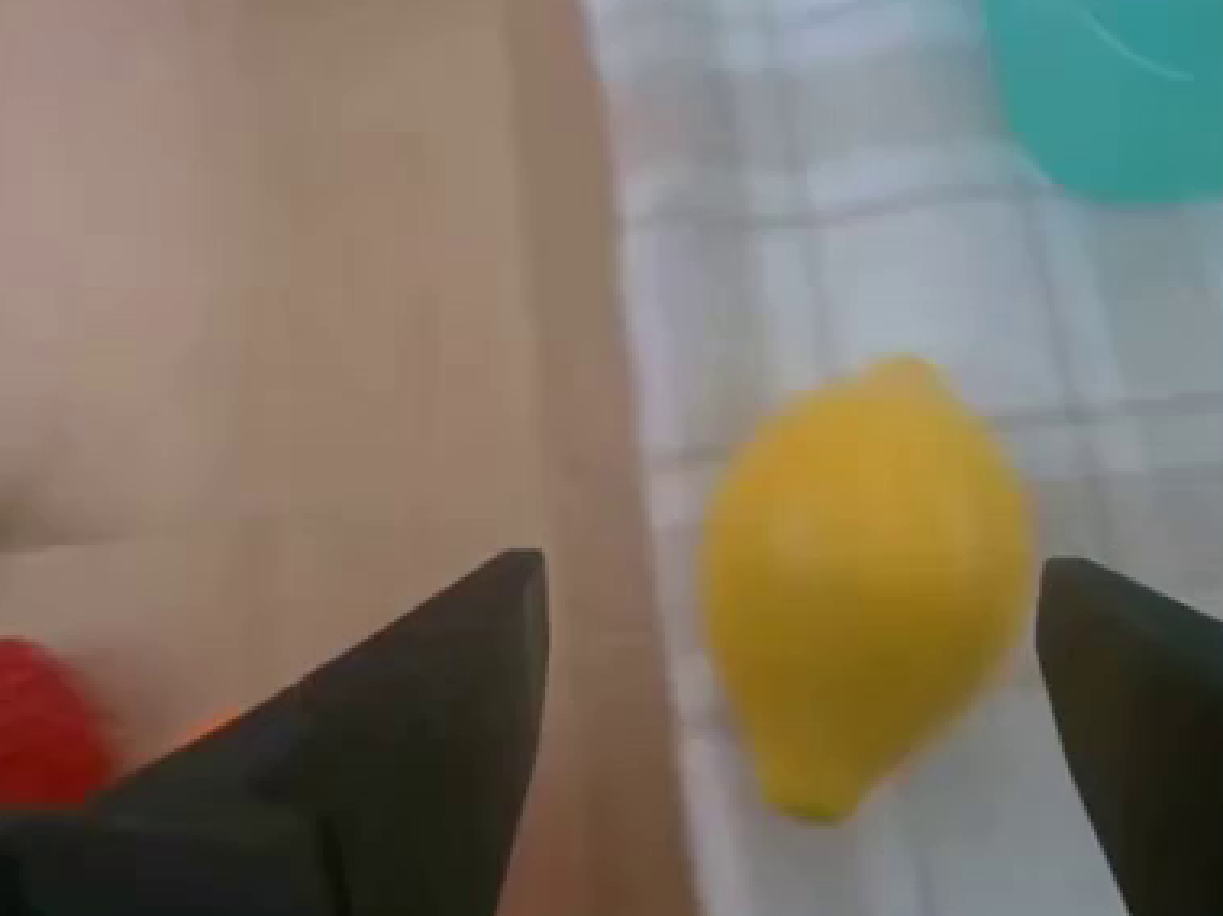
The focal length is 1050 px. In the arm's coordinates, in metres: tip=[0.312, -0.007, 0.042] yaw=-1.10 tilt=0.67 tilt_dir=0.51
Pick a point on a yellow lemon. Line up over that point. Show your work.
Yellow lemon: at (872, 520)
Where the gripper would land: (792, 640)
Gap right in the image ~ 0.010 m
Gap up in the image ~ 0.014 m
Image right, in the arm's axes = (cos(yaw), sin(yaw)) = (cos(-1.10), sin(-1.10)) = (0.454, -0.891)
Image up, in the arm's axes = (-sin(yaw), cos(yaw)) = (0.891, 0.454)
Move = gap right * image right + gap up * image up = 0.010 * (0.454, -0.891) + 0.014 * (0.891, 0.454) = (0.017, -0.003) m
New position = tip + move = (0.312, -0.007) + (0.017, -0.003) = (0.329, -0.010) m
Distance to move = sqrt(0.017**2 + (-0.003)**2) = 0.017 m
Lined up before moving (within 0.02 m)? 0.017 < 0.02, so yes
